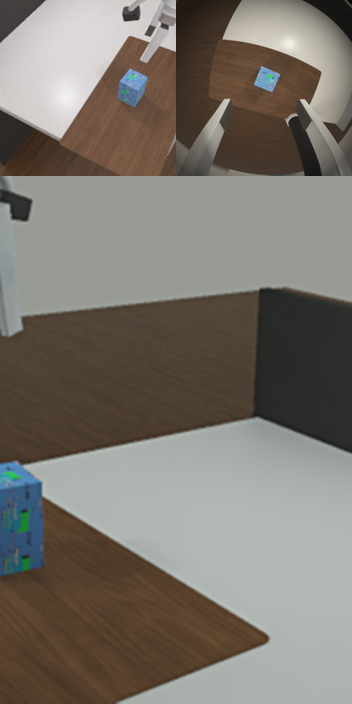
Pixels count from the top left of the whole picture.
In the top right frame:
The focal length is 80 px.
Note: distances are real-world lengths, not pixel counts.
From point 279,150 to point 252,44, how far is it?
2.23 m

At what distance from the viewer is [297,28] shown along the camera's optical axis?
0.30 m

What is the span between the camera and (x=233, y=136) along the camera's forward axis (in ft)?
4.59

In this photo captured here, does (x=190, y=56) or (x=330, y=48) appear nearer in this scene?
(x=330, y=48)

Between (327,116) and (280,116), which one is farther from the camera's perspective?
(327,116)

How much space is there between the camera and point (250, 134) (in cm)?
138.1

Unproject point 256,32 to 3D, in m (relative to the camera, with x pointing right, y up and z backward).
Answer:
(-0.033, 0.255, -0.303)

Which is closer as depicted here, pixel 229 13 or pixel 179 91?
pixel 229 13

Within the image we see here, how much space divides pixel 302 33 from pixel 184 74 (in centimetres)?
197.7

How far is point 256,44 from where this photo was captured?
31.7 cm

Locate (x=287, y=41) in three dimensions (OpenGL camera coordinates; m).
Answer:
(0.112, 0.219, -0.316)

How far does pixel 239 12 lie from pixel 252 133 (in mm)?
1718

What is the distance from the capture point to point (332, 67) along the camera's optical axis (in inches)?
13.74

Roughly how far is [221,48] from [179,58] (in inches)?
71.26

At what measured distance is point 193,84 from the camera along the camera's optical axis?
109.5 cm

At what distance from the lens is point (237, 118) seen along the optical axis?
1.28 m

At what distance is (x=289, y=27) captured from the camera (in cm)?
29.8
